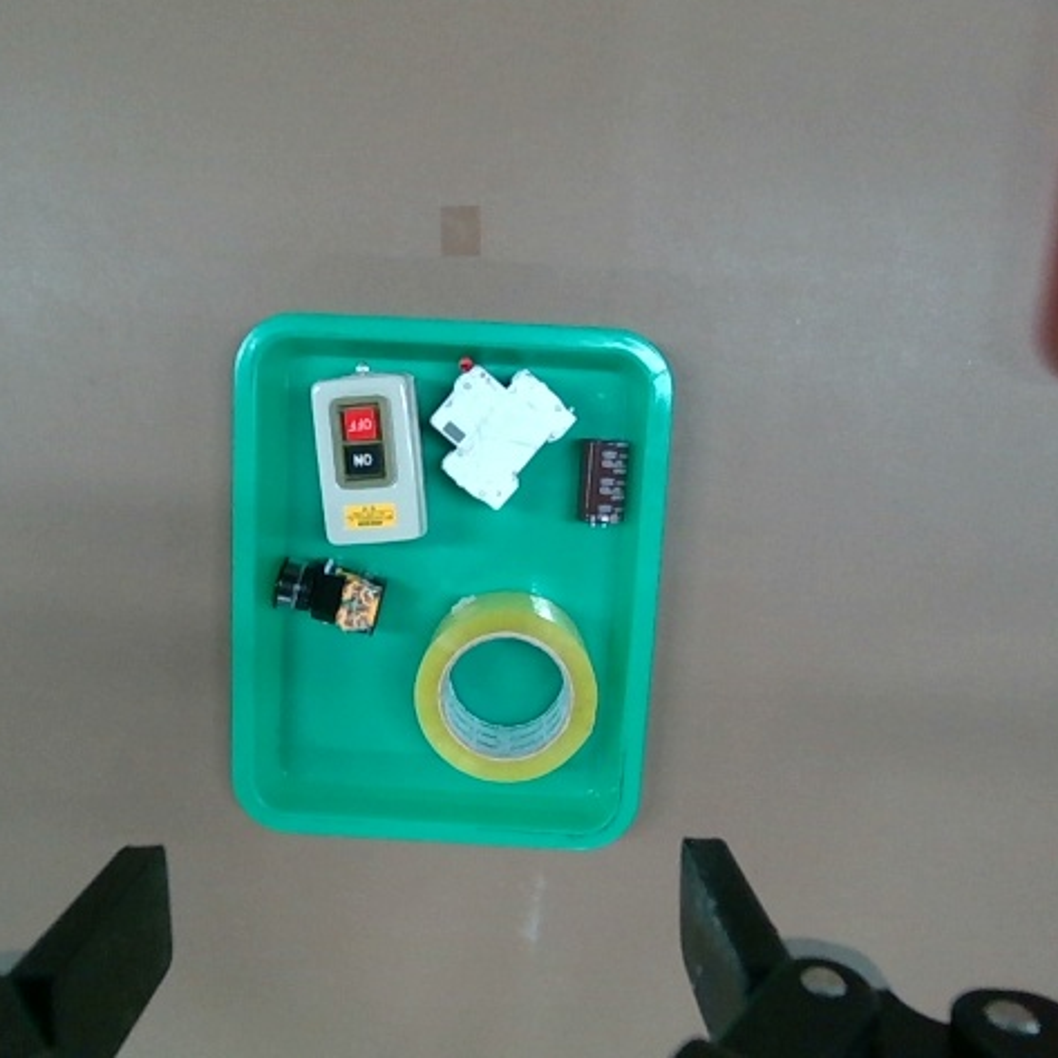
The z-distance from the camera to the green tray @ (334, 757) is 586 mm.
The physical width of the green tray @ (334, 757) comes out to 262 mm.
From where the picture was taken, the tape @ (488, 750) is about 538 mm away.
